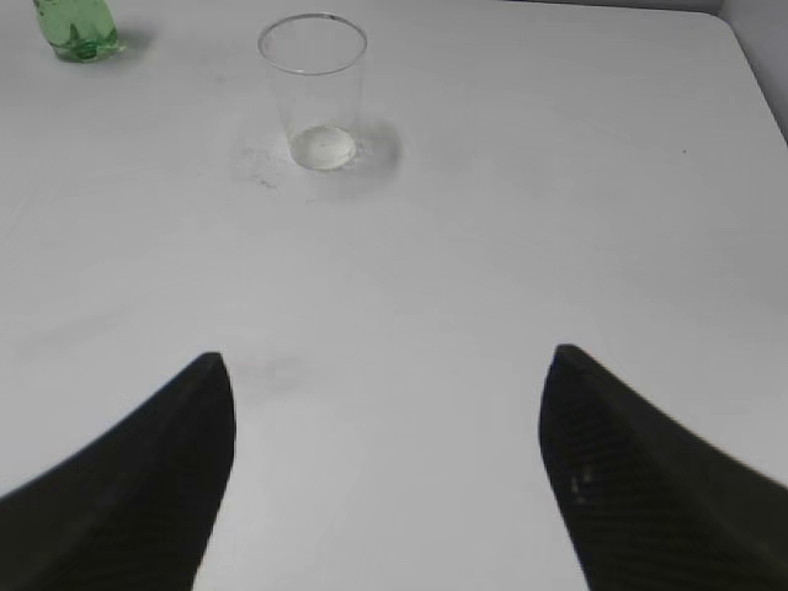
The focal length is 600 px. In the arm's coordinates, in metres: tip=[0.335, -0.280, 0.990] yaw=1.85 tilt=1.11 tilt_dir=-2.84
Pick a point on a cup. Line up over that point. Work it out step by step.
Cup: at (312, 90)
Spot straight below the gripper: below the picture
Error right in the picture ≈ -0.053 m
Error up in the picture ≈ 0.299 m
Picture right, in the arm's axes = (cos(yaw), sin(yaw)) = (cos(1.85), sin(1.85)) = (-0.276, 0.961)
Picture up, in the arm's axes = (-sin(yaw), cos(yaw)) = (-0.961, -0.276)
Move = error right × picture right + error up × picture up = -0.053 × (-0.276, 0.961) + 0.299 × (-0.961, -0.276) = (-0.273, -0.133) m
Target = tip + move = (0.335, -0.280) + (-0.273, -0.133) = (0.062, -0.413) m
Length of the move = √((-0.273)² + (-0.133)²) = 0.304 m
Lined up already (within 0.02 m)? 0.304 ≥ 0.02, so no
